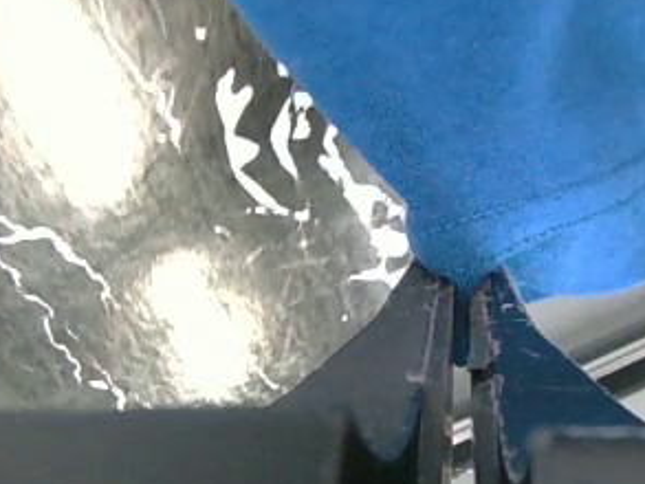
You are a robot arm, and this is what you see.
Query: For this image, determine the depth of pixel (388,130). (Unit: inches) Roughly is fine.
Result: 6
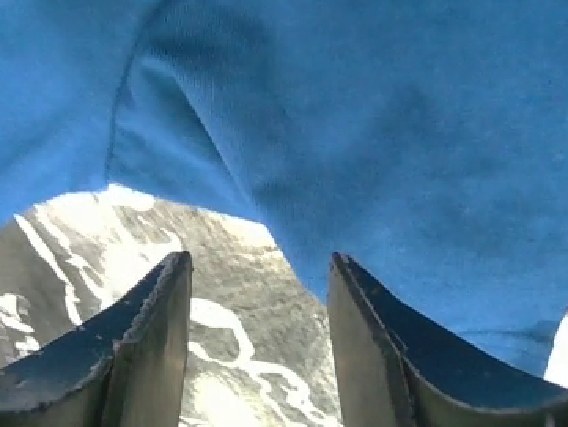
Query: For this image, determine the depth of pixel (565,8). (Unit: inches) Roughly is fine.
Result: 6
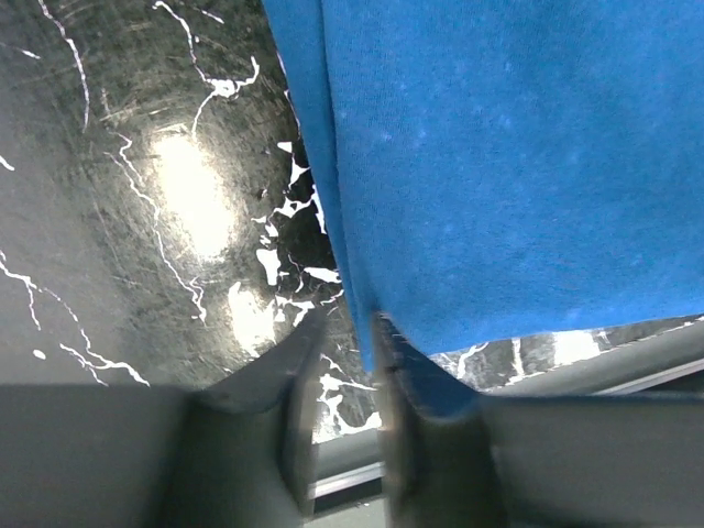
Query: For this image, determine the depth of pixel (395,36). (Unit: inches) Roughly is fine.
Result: 5
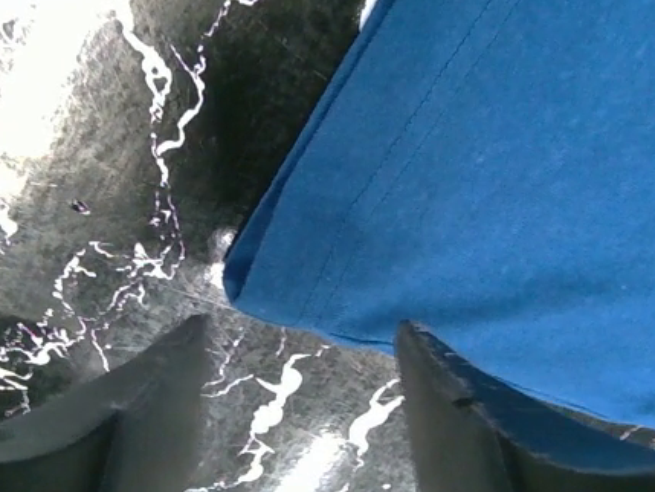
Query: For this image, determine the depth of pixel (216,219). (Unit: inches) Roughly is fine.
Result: 6
